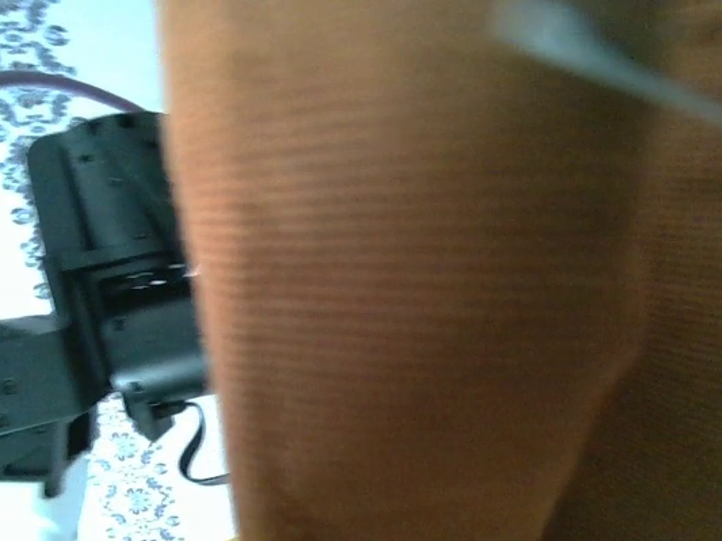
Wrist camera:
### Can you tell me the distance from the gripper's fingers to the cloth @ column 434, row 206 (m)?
0.06 m.

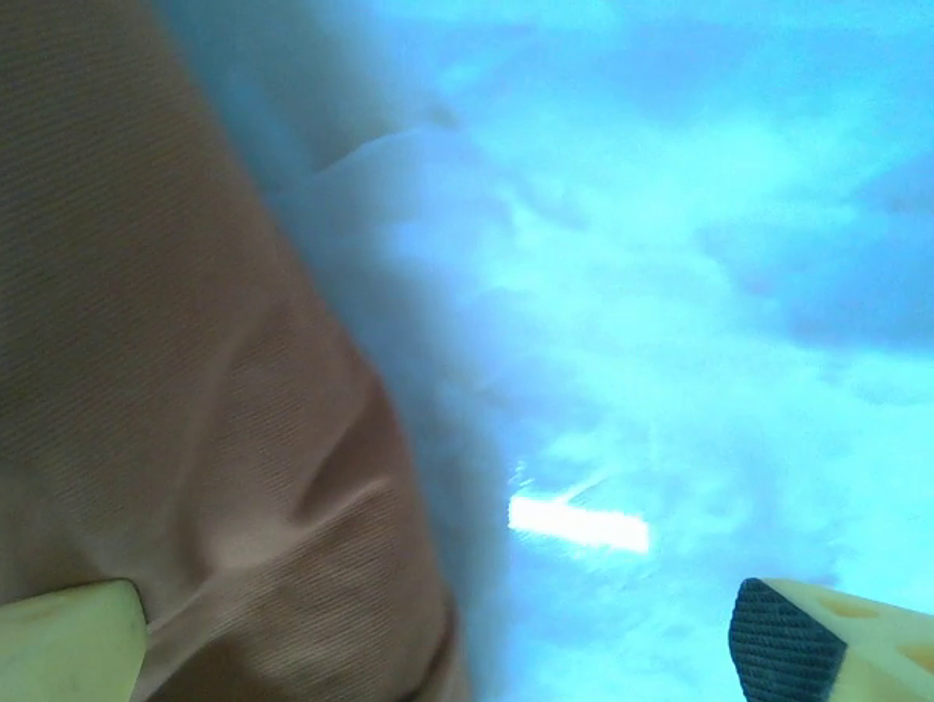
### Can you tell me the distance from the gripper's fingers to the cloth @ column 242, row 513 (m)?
0.04 m.

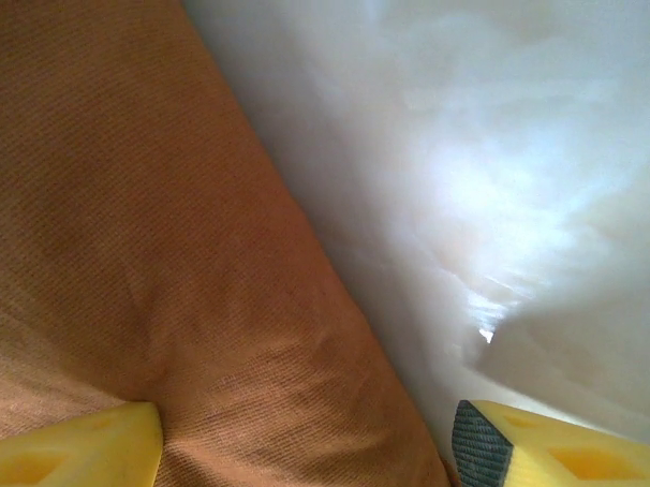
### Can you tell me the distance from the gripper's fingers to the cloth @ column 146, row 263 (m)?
0.05 m.

